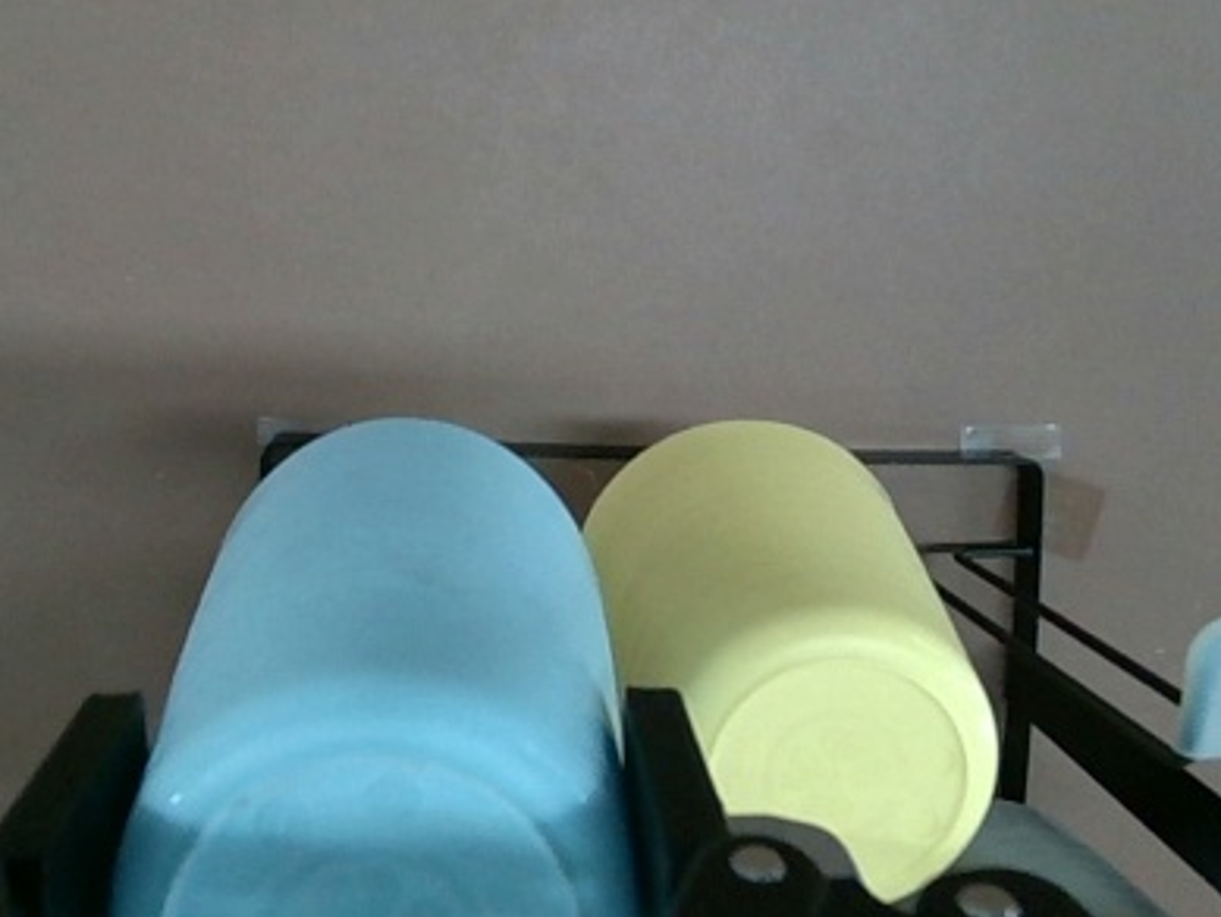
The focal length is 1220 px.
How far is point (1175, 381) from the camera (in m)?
0.368
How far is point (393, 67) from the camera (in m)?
0.353
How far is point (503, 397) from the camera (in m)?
0.362
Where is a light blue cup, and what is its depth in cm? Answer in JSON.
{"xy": [378, 833], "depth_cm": 12.6}
